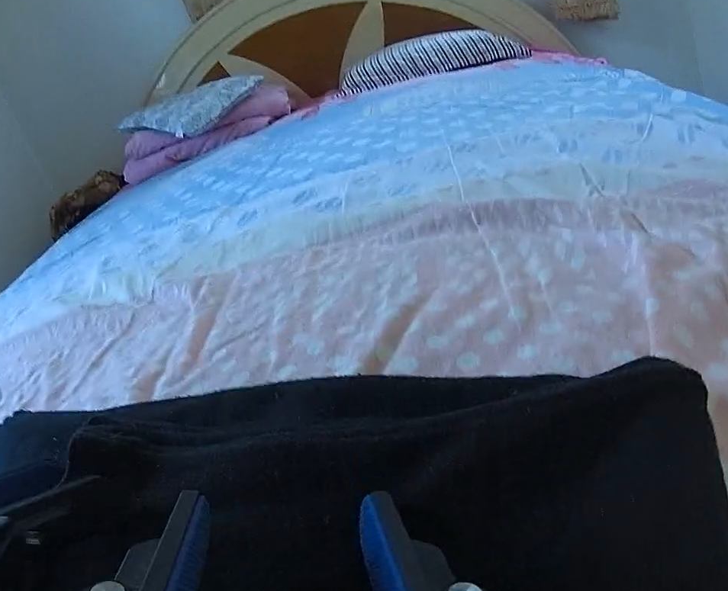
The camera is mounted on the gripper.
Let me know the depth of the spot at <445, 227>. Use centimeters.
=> 31.8
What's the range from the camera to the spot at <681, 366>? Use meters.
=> 0.114
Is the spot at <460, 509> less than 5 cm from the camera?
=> no
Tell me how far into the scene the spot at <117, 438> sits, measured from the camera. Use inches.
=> 5.9
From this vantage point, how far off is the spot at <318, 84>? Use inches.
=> 64.8
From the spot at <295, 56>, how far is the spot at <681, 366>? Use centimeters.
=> 177.6
